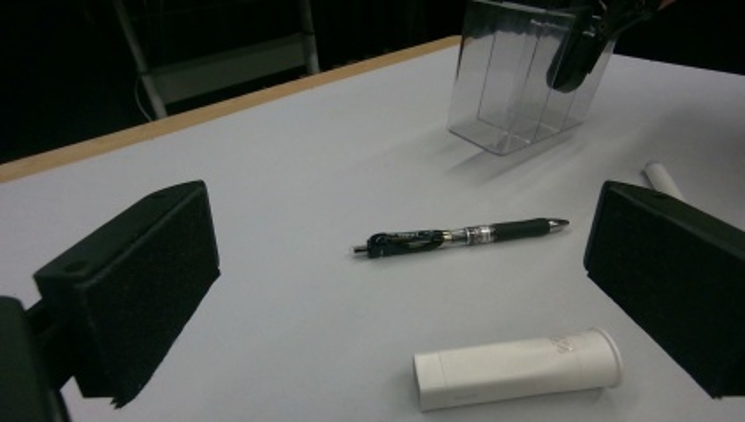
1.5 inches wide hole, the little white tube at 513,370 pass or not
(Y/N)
Y
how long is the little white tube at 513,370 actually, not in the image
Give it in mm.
89 millimeters
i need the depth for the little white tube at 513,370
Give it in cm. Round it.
17 centimeters
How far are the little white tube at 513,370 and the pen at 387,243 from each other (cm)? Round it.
11 centimeters
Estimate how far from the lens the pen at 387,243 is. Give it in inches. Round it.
10 inches
